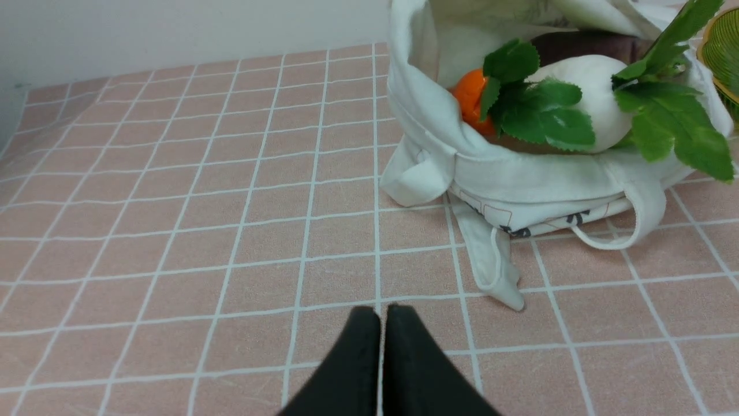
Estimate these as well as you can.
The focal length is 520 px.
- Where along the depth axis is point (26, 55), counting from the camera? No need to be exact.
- 20 inches.
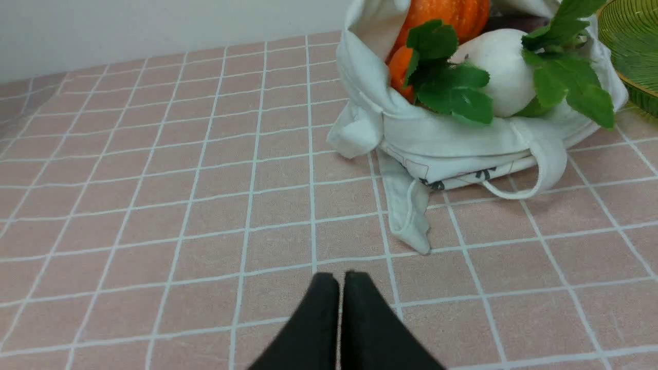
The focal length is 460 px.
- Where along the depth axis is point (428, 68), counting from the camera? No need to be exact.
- 11 inches.
